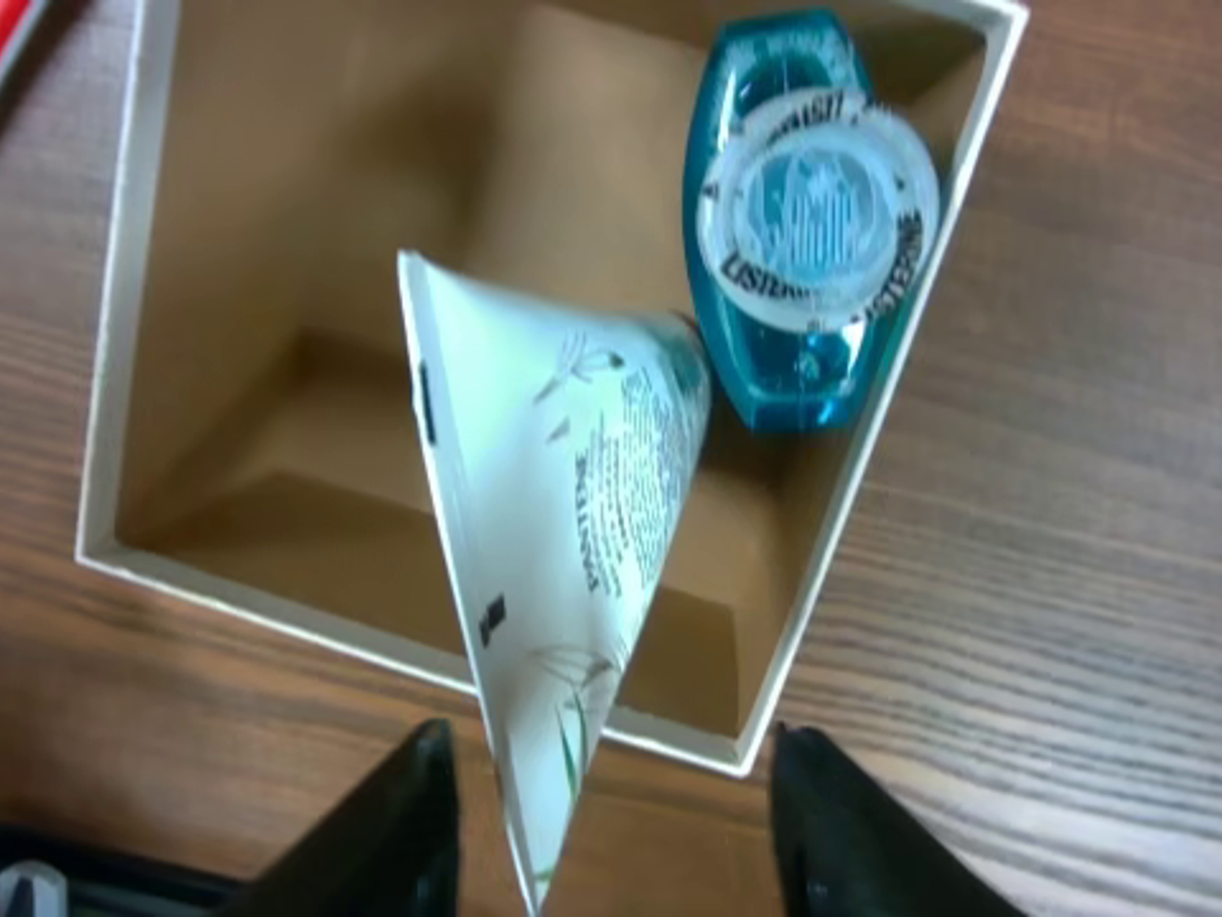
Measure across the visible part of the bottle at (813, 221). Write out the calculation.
Physical size ≈ 4.5 cm
Edge pixels: (683, 221), (935, 221)
Apparent size = 935 - 683 = 252 px
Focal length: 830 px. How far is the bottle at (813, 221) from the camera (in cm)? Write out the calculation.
Depth = focal length × physical size / apparent size = 830 × 4.5 / 252 = 14.8 cm
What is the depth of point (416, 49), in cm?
27.3
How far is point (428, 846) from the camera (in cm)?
7.7
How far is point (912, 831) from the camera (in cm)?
6.6
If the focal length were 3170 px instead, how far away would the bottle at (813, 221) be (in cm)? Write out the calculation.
Depth = focal length × physical size / apparent size = 3170 × 4.5 / 252 = 56.6 cm
